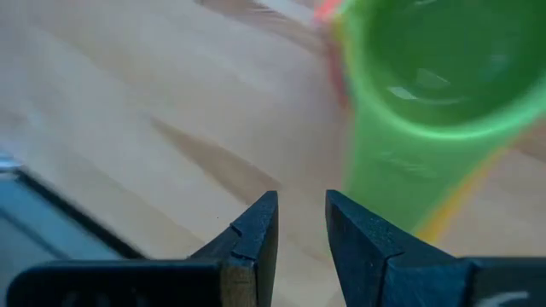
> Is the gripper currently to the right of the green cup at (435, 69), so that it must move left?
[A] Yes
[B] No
[B]
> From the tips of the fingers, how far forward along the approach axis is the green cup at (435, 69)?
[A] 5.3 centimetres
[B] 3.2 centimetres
[A]
